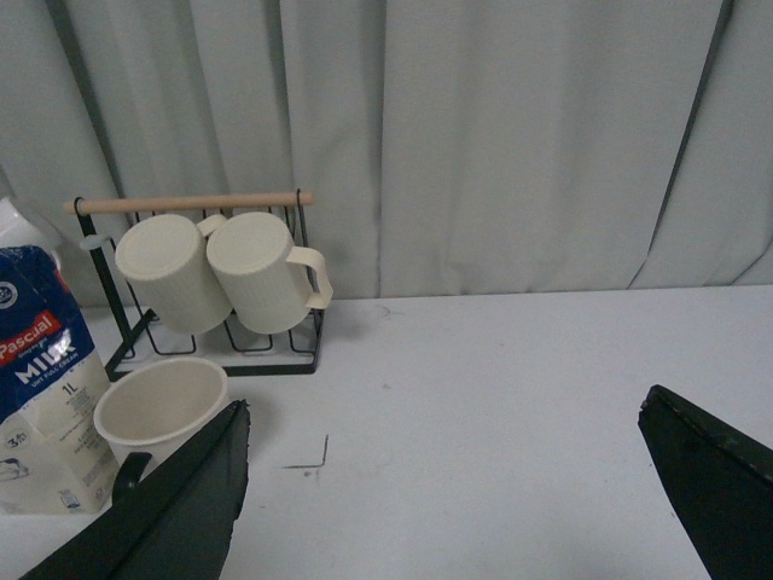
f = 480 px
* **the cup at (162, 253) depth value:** 41.5 cm
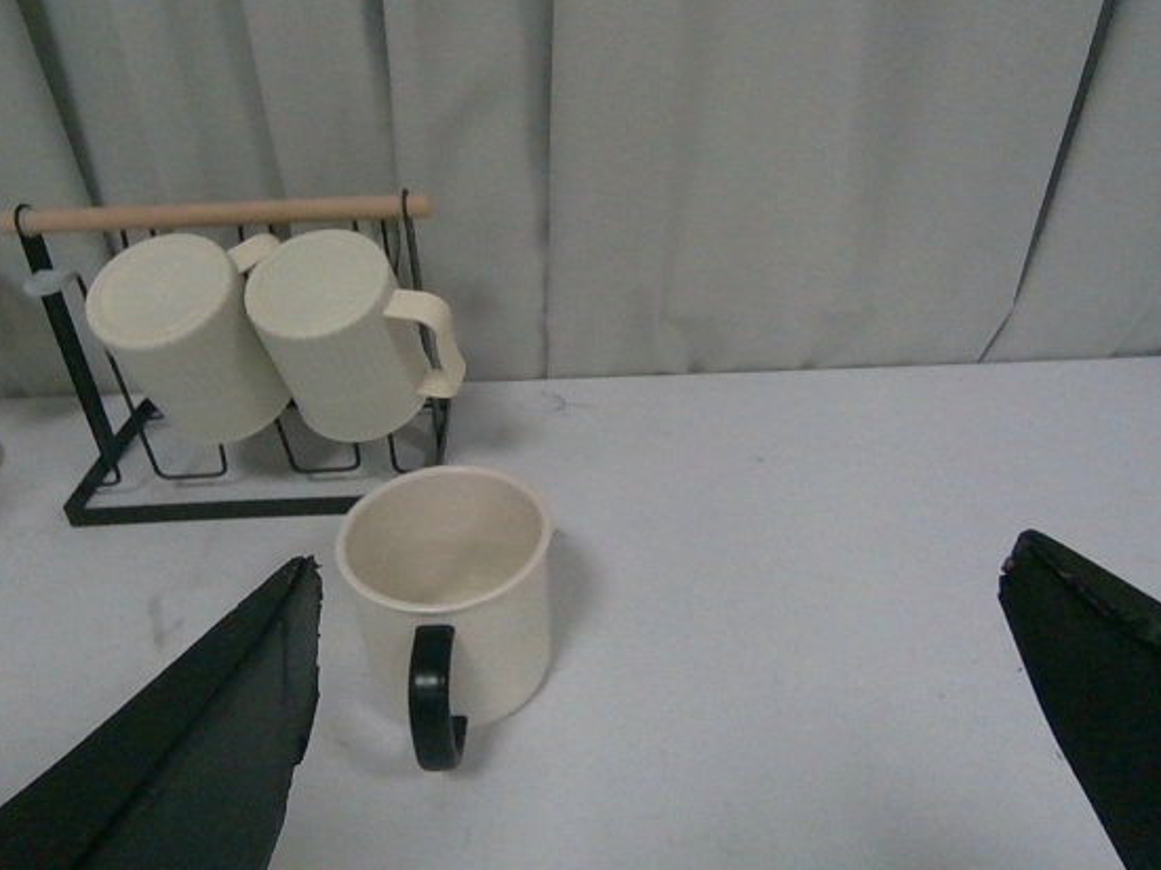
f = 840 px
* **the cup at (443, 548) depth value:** 43.1 cm
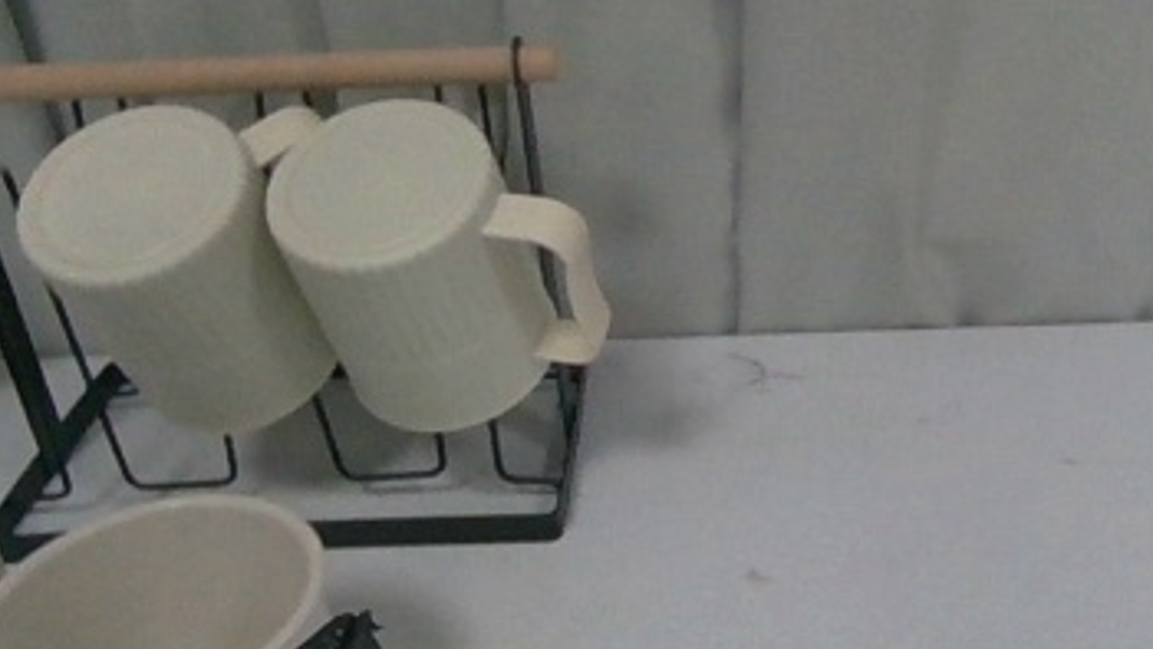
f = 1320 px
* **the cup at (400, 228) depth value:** 41.4 cm
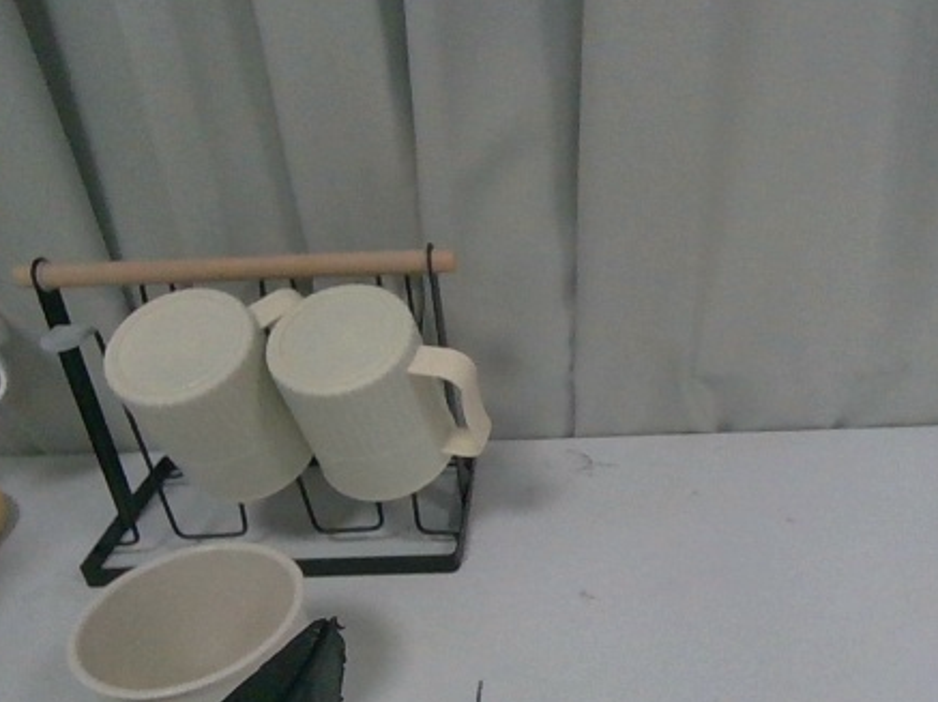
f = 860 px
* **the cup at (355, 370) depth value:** 41.3 cm
